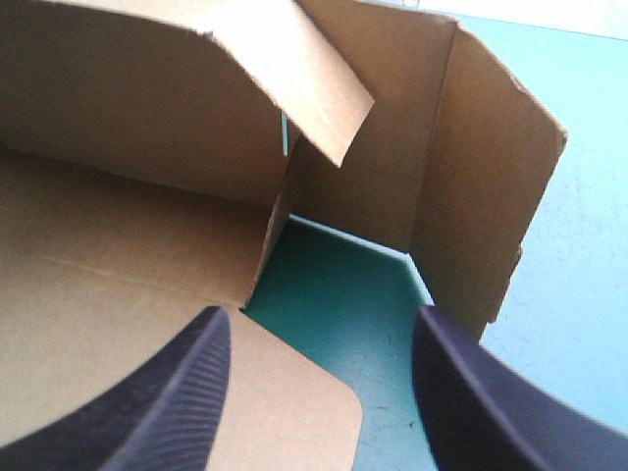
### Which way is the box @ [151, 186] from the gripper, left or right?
left

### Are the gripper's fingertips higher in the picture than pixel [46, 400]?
yes

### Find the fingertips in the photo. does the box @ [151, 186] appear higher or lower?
higher

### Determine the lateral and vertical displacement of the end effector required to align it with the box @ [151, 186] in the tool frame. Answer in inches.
left 5.5, down 2.1

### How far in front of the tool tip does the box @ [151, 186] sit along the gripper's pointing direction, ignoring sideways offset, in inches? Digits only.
11.5

